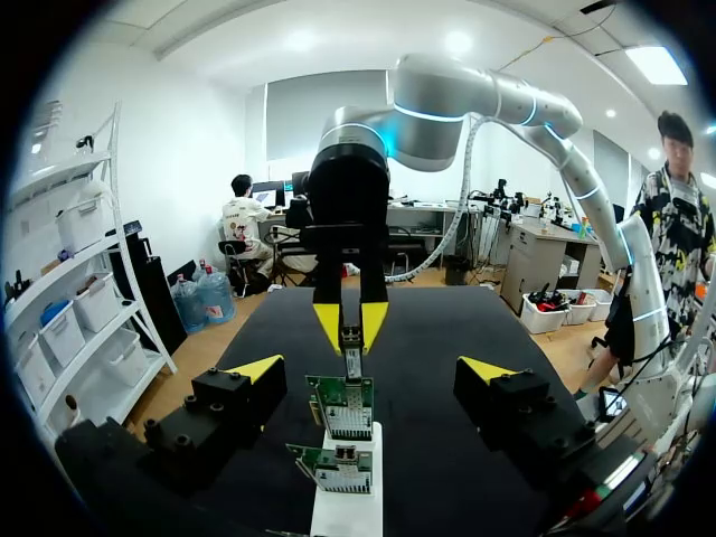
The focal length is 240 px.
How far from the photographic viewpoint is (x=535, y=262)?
1571mm

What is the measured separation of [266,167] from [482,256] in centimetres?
311.4

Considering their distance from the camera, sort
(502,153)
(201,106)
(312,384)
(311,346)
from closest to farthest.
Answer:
(312,384) → (311,346) → (201,106) → (502,153)

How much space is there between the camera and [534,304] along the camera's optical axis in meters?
1.52

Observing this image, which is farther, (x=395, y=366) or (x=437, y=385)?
(x=395, y=366)

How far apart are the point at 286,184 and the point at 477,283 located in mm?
2634

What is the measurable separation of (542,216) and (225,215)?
3494 millimetres

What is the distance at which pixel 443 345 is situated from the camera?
0.45m

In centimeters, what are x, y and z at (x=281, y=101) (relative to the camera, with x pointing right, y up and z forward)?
(-119.8, 234.9, 241.1)

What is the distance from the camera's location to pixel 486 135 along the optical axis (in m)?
2.41

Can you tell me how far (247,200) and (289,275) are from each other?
0.88m

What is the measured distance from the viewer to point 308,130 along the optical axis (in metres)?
2.59

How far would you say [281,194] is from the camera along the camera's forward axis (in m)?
2.76

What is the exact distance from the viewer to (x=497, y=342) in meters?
0.44

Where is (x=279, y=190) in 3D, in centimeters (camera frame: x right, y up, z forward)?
(-116.3, 106.9, 275.2)

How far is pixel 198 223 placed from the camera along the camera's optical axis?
6.686 ft

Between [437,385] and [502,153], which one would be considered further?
[502,153]

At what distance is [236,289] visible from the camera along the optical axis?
2.20m

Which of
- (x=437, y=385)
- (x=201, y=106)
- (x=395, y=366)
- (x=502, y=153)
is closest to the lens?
(x=437, y=385)

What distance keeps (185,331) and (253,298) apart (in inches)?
32.13

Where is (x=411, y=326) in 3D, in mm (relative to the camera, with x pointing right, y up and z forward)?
(95, -119, 521)

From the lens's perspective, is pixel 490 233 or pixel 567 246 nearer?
pixel 567 246

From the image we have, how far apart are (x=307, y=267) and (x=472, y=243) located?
1.93 meters
